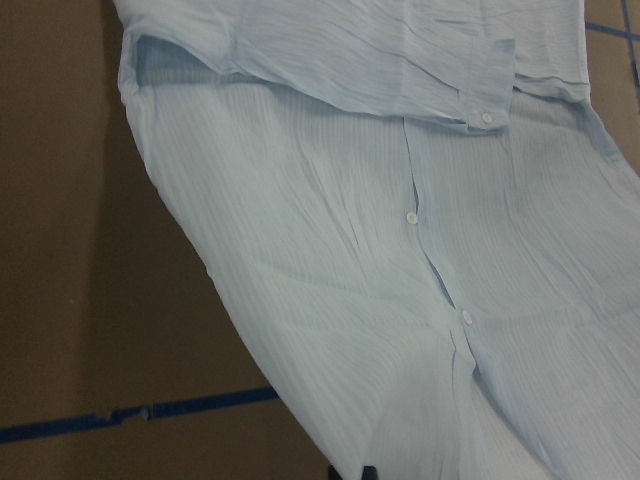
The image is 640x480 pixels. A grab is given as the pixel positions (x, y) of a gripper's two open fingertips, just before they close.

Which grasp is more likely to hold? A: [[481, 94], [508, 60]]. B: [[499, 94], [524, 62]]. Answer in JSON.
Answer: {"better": "A", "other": "finger_hits_object"}

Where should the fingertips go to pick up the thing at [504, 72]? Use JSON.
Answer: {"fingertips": [[490, 109], [496, 40]]}

